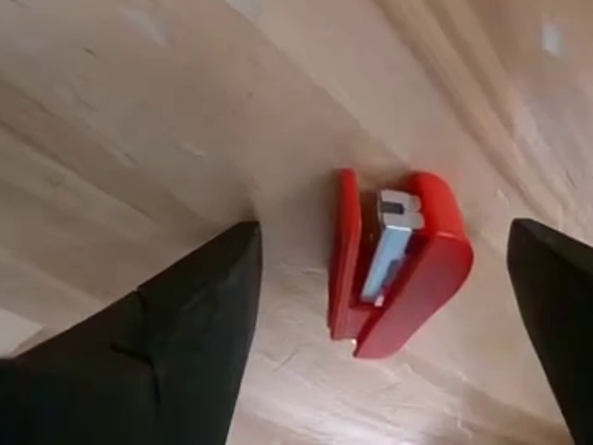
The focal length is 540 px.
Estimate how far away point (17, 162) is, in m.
0.100
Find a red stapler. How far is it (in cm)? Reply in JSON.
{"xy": [401, 271], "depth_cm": 10.3}
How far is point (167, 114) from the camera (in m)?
0.097
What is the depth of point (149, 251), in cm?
11.8
